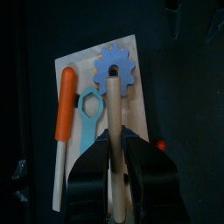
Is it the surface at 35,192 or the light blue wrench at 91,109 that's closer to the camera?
I'd say the light blue wrench at 91,109.

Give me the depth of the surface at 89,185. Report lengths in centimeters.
The depth is 7.0 centimeters.

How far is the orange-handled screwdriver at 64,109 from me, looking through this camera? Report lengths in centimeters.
The orange-handled screwdriver at 64,109 sits about 20.3 centimeters away.

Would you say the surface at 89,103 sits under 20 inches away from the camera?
yes

